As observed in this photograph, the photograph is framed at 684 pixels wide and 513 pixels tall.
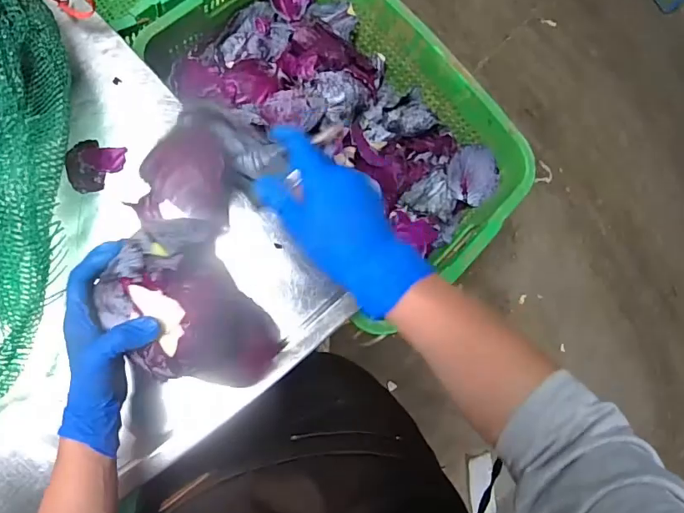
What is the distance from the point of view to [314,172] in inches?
16.43

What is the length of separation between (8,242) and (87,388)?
153mm

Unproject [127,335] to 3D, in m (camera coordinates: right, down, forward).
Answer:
(-0.162, 0.063, 0.370)

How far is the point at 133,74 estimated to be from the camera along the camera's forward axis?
52.7 cm

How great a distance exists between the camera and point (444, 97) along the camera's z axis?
0.938m

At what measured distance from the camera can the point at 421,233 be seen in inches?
35.41

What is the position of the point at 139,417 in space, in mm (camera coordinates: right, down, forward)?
(-211, 179, 509)

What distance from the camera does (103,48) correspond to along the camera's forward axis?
52.4 cm

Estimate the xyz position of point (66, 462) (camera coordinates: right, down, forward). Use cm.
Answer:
(-21.3, 17.5, 35.2)

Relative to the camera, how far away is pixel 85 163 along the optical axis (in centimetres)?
50.0

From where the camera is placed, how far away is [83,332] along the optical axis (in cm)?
38.5

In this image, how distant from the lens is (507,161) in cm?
92.8

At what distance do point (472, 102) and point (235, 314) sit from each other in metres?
0.637

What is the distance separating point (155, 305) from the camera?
391 mm
